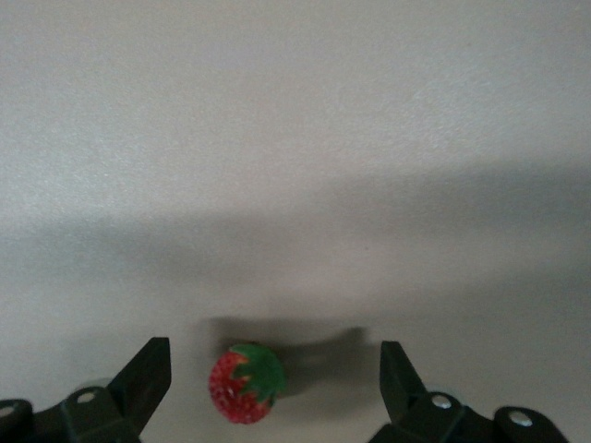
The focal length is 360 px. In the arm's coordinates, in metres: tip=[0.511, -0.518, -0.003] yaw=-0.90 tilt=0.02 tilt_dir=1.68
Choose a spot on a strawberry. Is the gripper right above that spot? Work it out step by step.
Strawberry: pixel (247, 378)
Going straight down, the gripper lands at: (275, 360)
Gap right in the picture ≈ -0.011 m
Gap up in the picture ≈ 0.001 m
Picture right, in the arm's axes = (cos(yaw), sin(yaw)) = (cos(-0.90), sin(-0.90)) = (0.622, -0.783)
Picture up, in the arm's axes = (-sin(yaw), cos(yaw)) = (0.783, 0.622)
Move = gap right × picture right + gap up × picture up = -0.011 × (0.622, -0.783) + 0.001 × (0.783, 0.622) = (-0.006, 0.009) m
Goal = tip + move = (0.511, -0.518) + (-0.006, 0.009) = (0.505, -0.509) m
Distance to move = √((-0.006)² + 0.009²) = 0.011 m
Lined up (within 0.02 m)? 0.011 < 0.02, so yes
